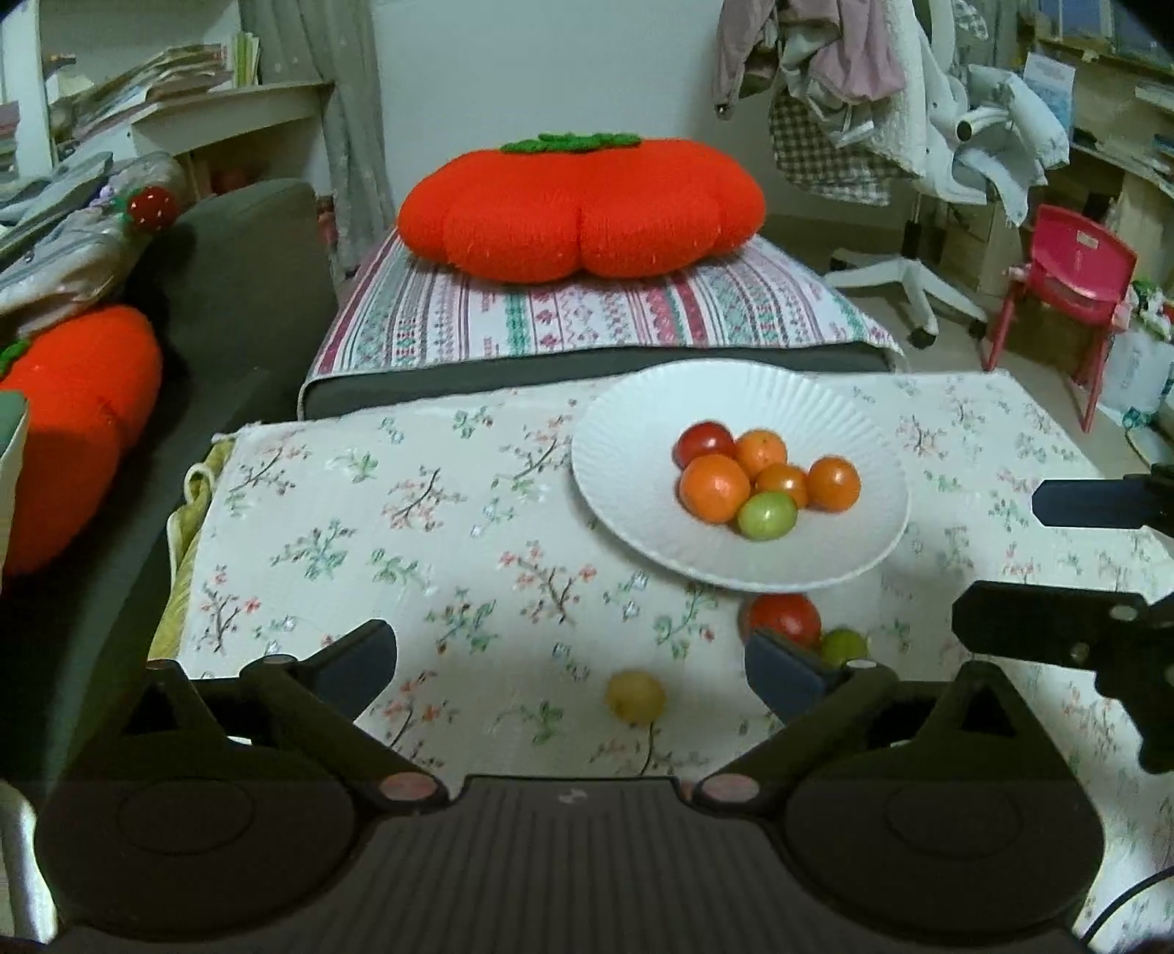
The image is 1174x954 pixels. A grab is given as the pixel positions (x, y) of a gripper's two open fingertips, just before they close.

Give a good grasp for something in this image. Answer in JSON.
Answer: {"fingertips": [[626, 745], [642, 666]]}

